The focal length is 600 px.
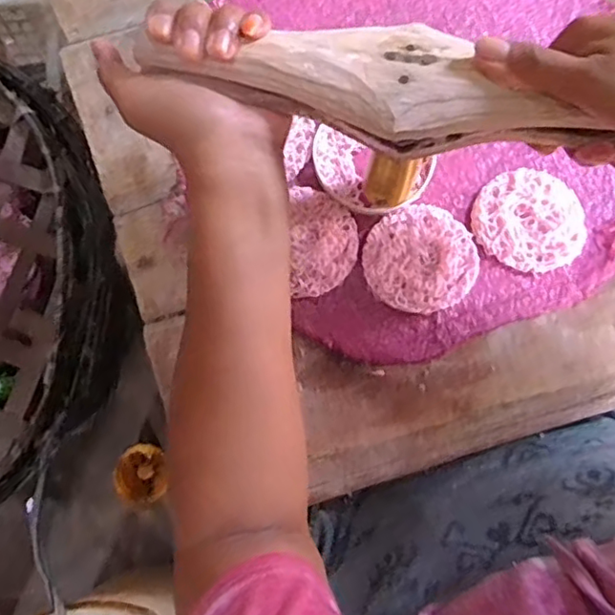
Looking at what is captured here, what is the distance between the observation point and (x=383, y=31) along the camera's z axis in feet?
1.063

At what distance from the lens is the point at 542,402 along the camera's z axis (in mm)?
424

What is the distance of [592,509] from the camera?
382 mm

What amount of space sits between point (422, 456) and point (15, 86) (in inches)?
16.71

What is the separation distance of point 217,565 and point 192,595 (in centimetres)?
1.8

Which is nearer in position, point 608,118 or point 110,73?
point 608,118

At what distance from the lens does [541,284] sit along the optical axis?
1.418ft

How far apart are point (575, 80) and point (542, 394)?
219 mm

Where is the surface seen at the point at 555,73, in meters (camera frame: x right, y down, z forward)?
(0.119, -0.113, 0.291)

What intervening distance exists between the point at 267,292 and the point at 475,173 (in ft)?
0.669

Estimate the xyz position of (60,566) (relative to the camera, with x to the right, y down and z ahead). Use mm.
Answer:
(-272, 286, 666)

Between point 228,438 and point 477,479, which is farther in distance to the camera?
point 477,479

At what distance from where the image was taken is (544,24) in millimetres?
470

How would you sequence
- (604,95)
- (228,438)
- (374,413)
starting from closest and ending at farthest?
(604,95) → (228,438) → (374,413)

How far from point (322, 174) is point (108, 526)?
1.716ft

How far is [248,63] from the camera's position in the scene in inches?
12.78

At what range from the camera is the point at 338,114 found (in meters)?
0.322

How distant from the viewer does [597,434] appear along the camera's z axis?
0.445 metres

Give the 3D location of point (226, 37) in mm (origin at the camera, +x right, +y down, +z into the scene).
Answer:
(-42, -142, 318)

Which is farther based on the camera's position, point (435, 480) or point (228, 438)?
point (435, 480)

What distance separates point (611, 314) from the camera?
16.83 inches

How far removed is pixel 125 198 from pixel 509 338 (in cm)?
29.4

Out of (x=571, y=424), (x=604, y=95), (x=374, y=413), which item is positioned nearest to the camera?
(x=604, y=95)
